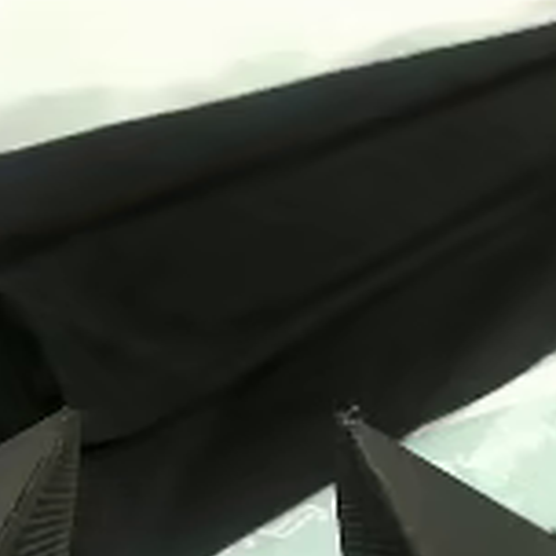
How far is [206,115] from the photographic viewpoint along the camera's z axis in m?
0.281

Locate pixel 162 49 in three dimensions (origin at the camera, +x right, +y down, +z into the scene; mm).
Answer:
(-36, -72, 276)

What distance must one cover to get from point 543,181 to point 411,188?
76 mm

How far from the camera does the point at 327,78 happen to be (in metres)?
0.311

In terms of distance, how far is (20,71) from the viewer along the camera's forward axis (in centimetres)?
24.9

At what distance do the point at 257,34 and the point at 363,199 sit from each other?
70mm

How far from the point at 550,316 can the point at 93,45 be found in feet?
0.758

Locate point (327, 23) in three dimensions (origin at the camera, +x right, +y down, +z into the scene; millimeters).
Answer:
(17, -90, 314)

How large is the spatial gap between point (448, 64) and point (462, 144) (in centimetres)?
3.1

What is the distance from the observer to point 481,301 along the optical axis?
0.359 metres

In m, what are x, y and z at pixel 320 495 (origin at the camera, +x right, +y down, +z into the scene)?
(0.016, 0.081, 0.324)

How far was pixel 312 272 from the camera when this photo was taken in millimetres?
309

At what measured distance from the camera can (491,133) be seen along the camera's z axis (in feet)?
1.176

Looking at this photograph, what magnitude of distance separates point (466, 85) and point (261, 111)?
97mm

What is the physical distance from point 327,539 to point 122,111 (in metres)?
0.173

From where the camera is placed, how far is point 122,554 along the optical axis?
26.9cm

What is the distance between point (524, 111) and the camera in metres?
0.369

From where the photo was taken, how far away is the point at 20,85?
9.81 inches
